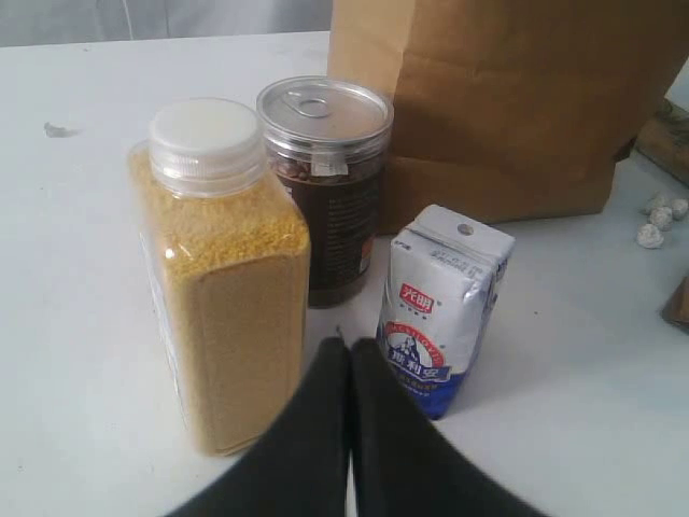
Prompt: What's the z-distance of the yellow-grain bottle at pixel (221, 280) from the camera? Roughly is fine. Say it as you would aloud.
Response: Eighteen centimetres.

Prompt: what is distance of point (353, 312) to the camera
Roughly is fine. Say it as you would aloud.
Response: Thirty-three centimetres.

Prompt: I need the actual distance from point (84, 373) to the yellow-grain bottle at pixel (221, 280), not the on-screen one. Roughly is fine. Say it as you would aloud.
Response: Fifteen centimetres.

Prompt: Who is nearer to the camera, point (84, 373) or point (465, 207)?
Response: Point (84, 373).

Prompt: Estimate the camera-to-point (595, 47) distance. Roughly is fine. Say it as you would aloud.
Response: Thirty centimetres.

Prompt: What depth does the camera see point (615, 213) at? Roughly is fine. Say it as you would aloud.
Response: Forty-five centimetres.

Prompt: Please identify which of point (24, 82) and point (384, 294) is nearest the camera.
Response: Point (384, 294).

